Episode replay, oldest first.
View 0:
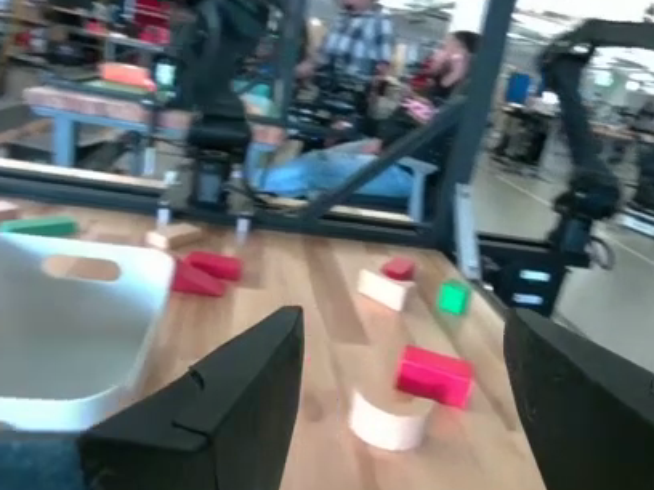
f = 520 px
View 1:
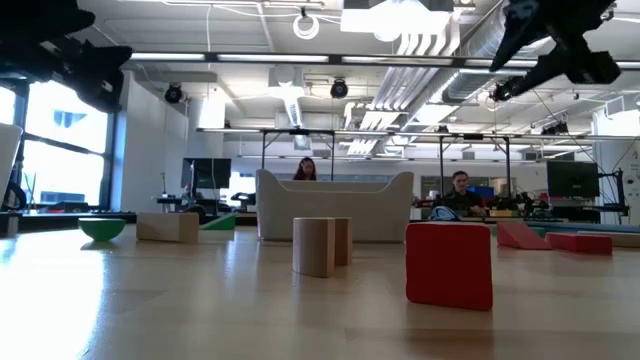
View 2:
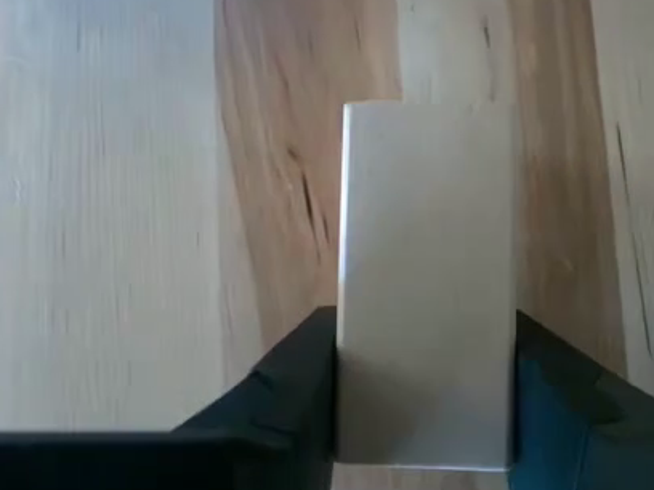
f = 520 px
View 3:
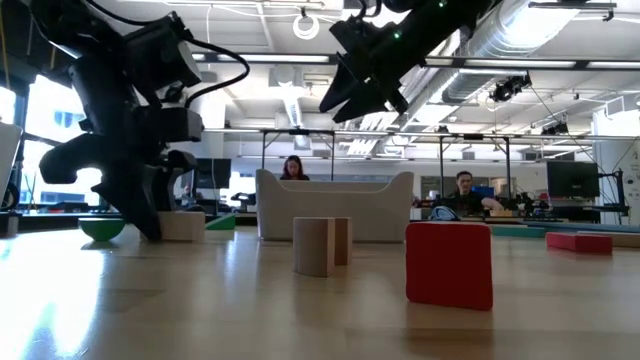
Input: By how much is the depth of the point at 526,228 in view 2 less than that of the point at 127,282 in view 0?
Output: 31.8 cm
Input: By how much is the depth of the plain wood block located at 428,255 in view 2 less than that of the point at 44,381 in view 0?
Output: 29.1 cm
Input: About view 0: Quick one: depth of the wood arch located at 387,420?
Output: 36.5 cm
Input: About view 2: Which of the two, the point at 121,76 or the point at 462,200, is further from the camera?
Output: the point at 121,76
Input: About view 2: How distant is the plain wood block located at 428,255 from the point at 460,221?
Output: 0.8 cm
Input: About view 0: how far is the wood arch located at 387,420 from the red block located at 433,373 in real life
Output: 8.4 cm
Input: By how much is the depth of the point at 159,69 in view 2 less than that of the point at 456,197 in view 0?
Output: 66.8 cm
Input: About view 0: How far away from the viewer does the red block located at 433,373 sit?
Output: 43.3 cm
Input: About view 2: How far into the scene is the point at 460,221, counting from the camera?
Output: 8.5 cm
